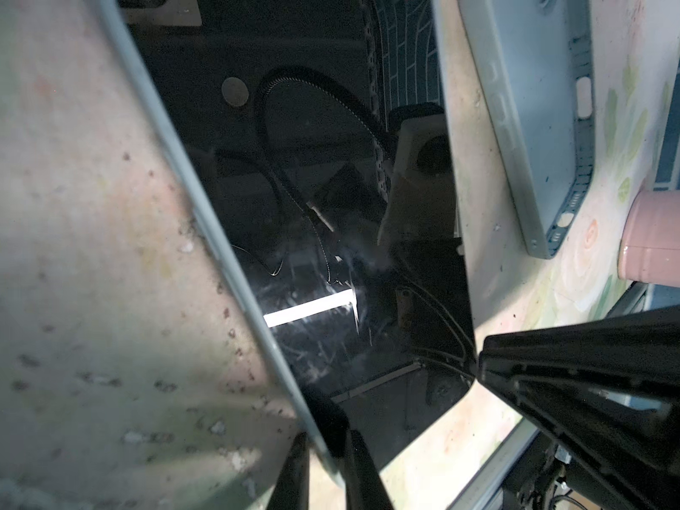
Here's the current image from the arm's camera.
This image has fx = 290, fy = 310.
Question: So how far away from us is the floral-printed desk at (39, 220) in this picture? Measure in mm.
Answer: I'd estimate 50 mm.

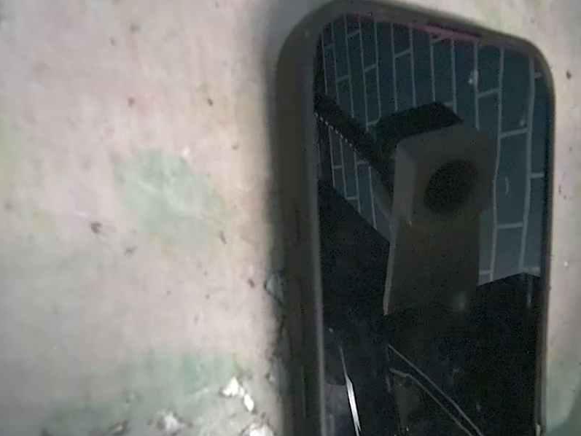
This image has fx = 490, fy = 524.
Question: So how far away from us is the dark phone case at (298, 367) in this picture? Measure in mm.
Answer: I'd estimate 91 mm.

